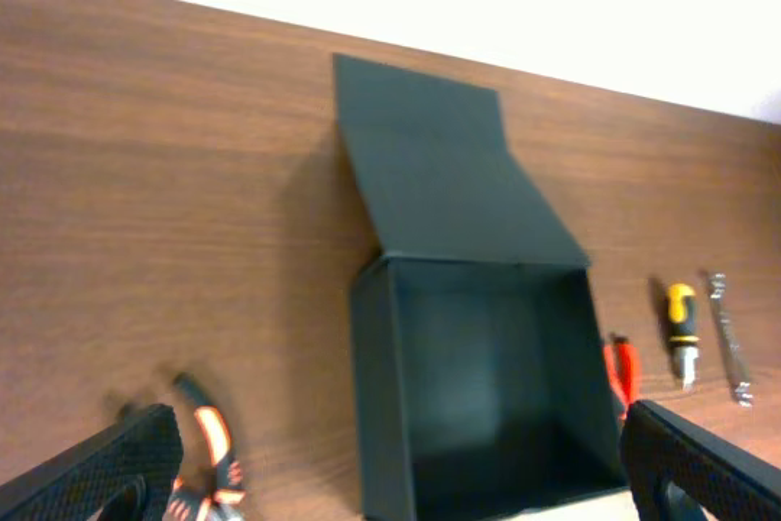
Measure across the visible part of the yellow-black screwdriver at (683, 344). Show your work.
True size ≈ 12.0 cm
Endpoints: (683, 284), (683, 388)
Size in pixels = 388 − 284 = 104 px
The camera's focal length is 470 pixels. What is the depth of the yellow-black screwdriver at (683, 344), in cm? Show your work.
Distance = focal length × true size ÷ size in pixels = 470 × 12.0 ÷ 104 = 54.2 cm
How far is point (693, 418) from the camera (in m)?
0.52
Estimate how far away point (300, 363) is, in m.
0.36
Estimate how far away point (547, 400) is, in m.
0.45
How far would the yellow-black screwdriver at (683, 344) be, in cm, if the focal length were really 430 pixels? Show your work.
Distance = focal length × true size ÷ size in pixels = 430 × 12.0 ÷ 104 = 49.6 cm
